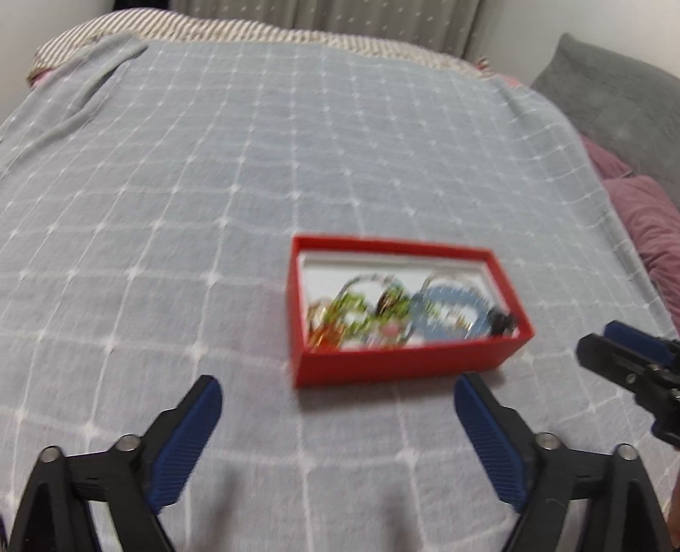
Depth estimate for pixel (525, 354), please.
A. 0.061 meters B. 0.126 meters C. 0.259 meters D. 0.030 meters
C. 0.259 meters
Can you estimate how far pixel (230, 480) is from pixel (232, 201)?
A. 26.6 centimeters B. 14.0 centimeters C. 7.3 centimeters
A. 26.6 centimeters
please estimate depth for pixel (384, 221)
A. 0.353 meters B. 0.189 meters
A. 0.353 meters
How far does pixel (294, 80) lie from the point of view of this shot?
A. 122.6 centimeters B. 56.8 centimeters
B. 56.8 centimeters
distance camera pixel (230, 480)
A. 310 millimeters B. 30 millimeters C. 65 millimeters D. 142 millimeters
D. 142 millimeters
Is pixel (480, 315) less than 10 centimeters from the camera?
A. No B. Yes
A. No
